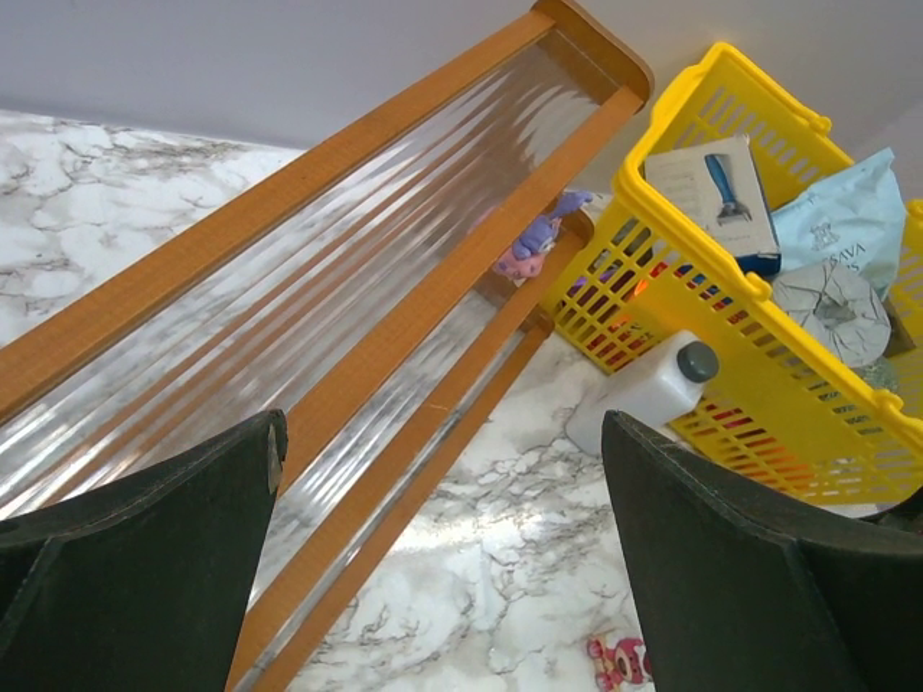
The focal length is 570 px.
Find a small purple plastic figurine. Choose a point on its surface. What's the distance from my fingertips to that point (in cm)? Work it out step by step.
Where the fingertips would meet: at (441, 424), depth ≈ 14.9 cm
Small purple plastic figurine: at (521, 263), depth ≈ 44.8 cm
Forward = object depth - fingertip depth = 44.8 - 14.9 = 29.9 cm
Right of the fingertips ≈ 5.1 cm
Down from the fingertips ≈ -9.0 cm
Distance = √(forward² + right² + down²) = √(29.9² + 5.1² + (-9.0)²) = 31.6 cm
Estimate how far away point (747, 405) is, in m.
0.57
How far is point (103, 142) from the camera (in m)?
0.55
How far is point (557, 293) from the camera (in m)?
0.61
